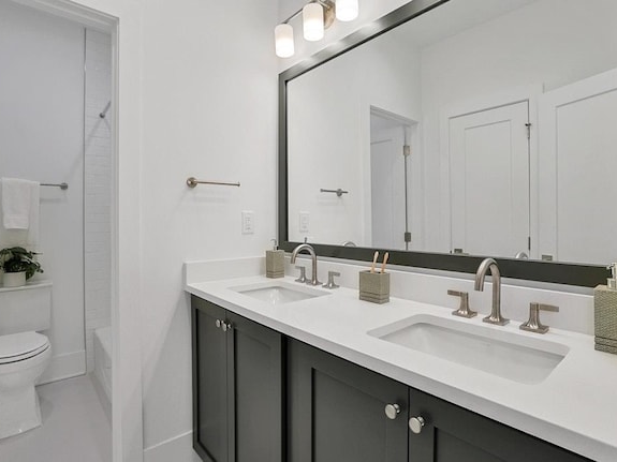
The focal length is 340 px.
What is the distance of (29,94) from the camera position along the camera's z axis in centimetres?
249

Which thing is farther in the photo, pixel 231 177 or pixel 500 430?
pixel 231 177

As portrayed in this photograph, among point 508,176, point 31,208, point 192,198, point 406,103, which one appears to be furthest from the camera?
point 31,208

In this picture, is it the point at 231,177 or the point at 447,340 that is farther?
the point at 231,177

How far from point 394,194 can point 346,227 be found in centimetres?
33

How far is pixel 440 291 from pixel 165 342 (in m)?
1.28

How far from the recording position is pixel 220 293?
148 cm

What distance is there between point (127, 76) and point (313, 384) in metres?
1.50

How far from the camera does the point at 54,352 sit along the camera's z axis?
2604 millimetres

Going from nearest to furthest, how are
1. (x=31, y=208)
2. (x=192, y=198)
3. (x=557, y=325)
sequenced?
(x=557, y=325)
(x=192, y=198)
(x=31, y=208)

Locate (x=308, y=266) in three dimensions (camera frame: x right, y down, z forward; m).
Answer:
(0.00, 0.19, 1.82)

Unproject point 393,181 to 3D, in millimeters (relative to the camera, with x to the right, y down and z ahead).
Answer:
(373, -217, 1503)

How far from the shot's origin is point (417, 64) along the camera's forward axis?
138 centimetres

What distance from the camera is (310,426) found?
100 centimetres

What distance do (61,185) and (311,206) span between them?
79.4 inches

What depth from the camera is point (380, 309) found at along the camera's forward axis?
121cm

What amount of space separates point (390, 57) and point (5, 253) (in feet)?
8.92

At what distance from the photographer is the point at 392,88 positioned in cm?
150

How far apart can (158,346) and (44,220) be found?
67.0 inches

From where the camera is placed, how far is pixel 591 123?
0.95 m

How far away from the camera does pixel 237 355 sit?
1.34 metres

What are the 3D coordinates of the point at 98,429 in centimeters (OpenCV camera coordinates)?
(-122, 115, 199)

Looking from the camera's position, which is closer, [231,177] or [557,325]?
[557,325]
